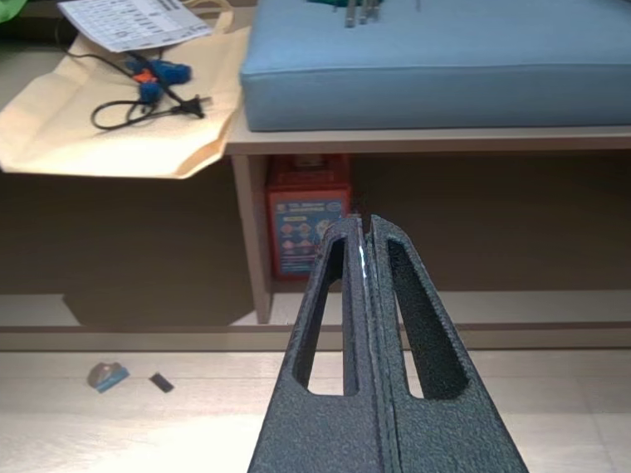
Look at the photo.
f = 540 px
Prompt: I'd like the distance from the camera to pixel (514, 15). I need it in millimeters.
Response: 719 mm

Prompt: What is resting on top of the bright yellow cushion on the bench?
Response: The cushion on the bench is blue rather than yellow, and some metallic objects are resting on it.

Prompt: Camera distance of the spot @ (531, 305), in millimeters?
Response: 920 mm

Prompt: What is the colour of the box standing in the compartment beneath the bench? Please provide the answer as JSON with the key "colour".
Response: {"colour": "red"}

Prompt: Estimate how far from the lens pixel (600, 241) is. I need it in millimeters.
Response: 1025 mm

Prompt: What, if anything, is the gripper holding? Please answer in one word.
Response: Nothing

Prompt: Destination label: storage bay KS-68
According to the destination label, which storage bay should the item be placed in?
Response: Storage bay KS-68

Prompt: depth from camera for pixel (563, 62)
I need it in millimeters.
Response: 645 mm

